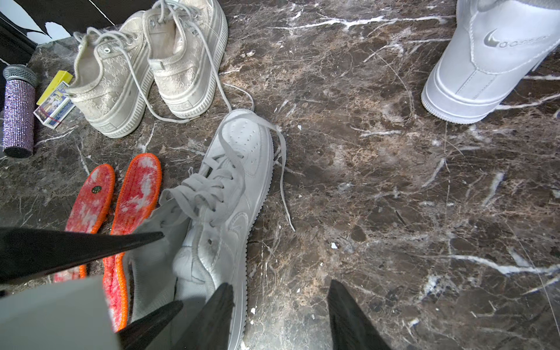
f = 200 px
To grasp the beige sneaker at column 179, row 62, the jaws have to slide left.
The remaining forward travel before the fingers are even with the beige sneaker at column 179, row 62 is 10 in.
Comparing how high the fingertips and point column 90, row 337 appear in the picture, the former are higher.
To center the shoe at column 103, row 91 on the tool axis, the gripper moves 11 in left and 3 in up.
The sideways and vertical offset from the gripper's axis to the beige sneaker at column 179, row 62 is 6 in left and 4 in up.
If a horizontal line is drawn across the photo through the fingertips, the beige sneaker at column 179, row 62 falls above it.
